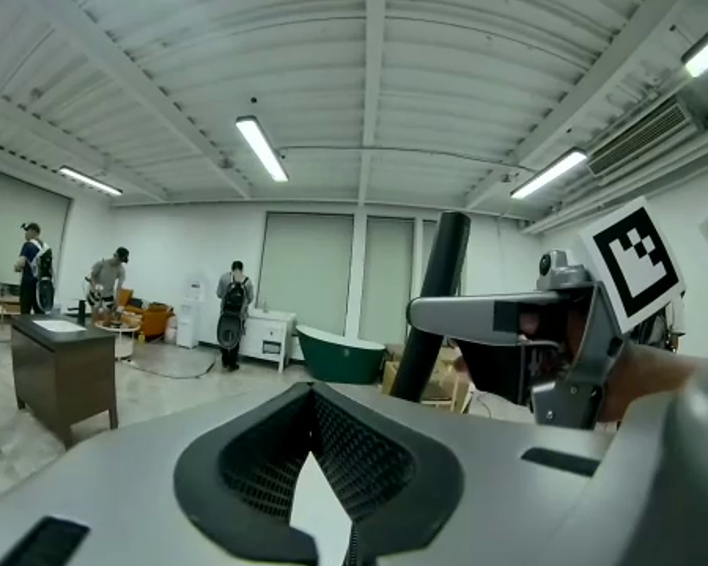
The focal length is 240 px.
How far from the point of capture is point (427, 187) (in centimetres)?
352.5

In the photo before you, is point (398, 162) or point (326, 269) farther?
point (326, 269)

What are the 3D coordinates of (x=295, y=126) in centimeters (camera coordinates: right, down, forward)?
(-56.7, -164.5, 213.6)

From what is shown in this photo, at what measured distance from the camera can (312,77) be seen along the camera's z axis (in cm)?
150.9

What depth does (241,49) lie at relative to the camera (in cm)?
113.5

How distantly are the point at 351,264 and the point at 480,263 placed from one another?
2.154 m

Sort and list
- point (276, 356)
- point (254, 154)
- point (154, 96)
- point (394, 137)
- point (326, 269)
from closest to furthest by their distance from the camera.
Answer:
1. point (154, 96)
2. point (394, 137)
3. point (254, 154)
4. point (276, 356)
5. point (326, 269)

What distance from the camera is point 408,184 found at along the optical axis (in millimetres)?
3466

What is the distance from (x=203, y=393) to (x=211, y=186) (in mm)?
3339

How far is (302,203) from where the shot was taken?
382.3 cm

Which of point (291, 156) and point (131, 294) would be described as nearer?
point (291, 156)

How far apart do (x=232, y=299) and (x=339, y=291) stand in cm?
167.5

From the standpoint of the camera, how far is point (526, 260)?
12.848 ft

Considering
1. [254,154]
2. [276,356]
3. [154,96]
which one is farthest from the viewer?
[276,356]

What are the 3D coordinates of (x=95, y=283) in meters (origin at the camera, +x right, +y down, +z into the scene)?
(-3.352, 0.082, 2.024)

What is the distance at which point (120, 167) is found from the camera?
2.387 metres

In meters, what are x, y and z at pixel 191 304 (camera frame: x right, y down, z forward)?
(-2.691, 0.400, 3.397)

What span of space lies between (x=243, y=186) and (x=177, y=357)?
2.834 metres

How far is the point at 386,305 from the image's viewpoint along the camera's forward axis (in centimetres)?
387.8

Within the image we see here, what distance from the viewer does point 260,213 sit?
377.3 centimetres

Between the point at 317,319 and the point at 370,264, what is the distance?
1.245 metres

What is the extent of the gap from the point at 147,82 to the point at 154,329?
3644 millimetres

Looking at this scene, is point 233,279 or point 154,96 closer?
point 154,96
